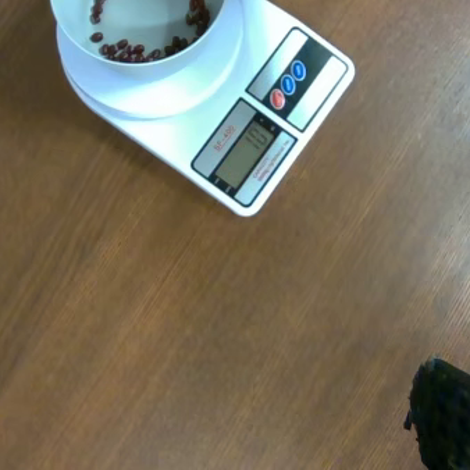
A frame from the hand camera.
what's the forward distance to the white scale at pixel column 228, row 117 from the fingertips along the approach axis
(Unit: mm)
The white scale at pixel column 228, row 117: 276mm.
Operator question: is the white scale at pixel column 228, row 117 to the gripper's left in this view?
no
